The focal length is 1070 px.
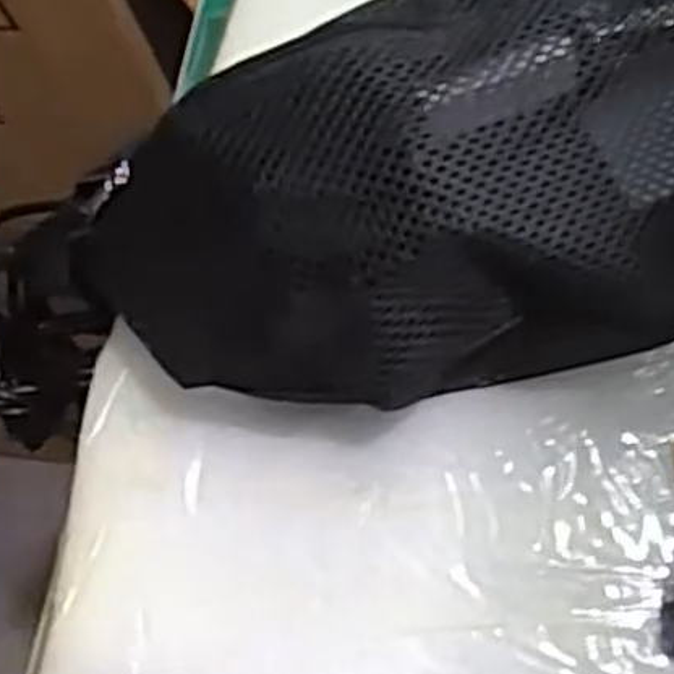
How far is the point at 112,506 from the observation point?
0.374m

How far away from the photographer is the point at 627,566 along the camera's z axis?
0.327 metres

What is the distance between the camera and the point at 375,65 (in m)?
0.313

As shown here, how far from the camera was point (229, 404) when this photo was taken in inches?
14.96

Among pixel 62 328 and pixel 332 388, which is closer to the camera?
pixel 332 388

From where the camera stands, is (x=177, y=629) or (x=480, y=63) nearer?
(x=480, y=63)

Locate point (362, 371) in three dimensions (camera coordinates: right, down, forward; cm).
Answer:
(0.9, 1.1, 34.2)

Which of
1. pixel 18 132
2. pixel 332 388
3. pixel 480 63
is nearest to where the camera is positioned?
pixel 480 63

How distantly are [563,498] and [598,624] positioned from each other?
43mm

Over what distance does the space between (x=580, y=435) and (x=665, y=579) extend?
0.056 m

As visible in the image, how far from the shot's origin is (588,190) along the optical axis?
0.998ft

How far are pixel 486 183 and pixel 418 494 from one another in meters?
0.110

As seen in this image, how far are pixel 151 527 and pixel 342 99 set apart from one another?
155 mm

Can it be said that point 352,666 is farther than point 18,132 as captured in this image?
No

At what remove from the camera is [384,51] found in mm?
315

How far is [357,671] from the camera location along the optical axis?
0.334 meters

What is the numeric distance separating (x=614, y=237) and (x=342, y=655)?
154mm

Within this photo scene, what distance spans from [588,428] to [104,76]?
12.16 inches

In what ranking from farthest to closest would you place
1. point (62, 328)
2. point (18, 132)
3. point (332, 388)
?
point (18, 132), point (62, 328), point (332, 388)

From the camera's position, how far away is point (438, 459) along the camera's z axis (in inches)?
14.05

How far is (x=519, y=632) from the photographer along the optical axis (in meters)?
0.327

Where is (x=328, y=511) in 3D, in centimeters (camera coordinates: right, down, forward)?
(-0.2, 5.8, 35.9)

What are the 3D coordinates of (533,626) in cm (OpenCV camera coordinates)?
(6.1, 9.1, 32.7)
